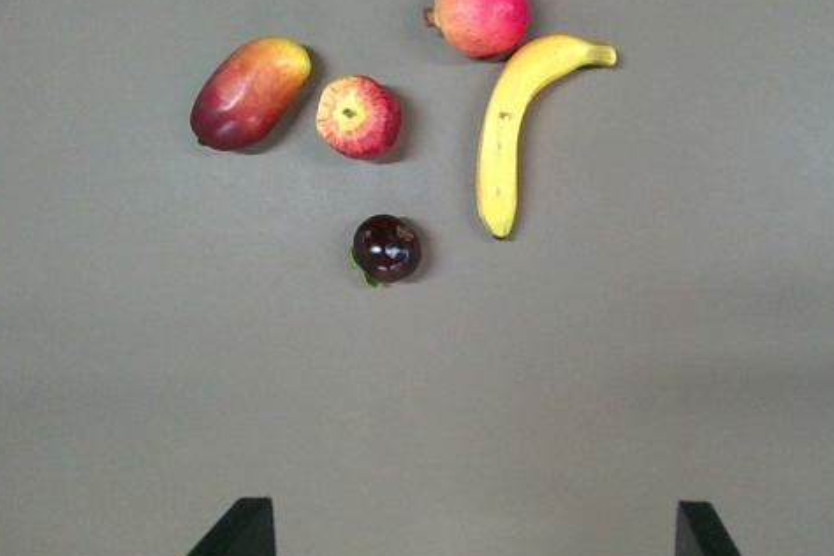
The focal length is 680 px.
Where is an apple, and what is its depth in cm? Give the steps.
Location: (358, 111)
Opposite edges: (317, 117), (400, 117)
Span in the image = 400 - 317 = 83 px
Actual span ≈ 6.8 cm
Distance from the camera = focal length × actual span / span in the image = 680 × 6.8 / 83 = 55.7 cm
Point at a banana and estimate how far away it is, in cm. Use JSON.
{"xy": [549, 58], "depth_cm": 57.9}
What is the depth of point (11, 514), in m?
0.689
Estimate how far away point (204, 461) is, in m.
0.672
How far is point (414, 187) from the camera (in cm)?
63.1
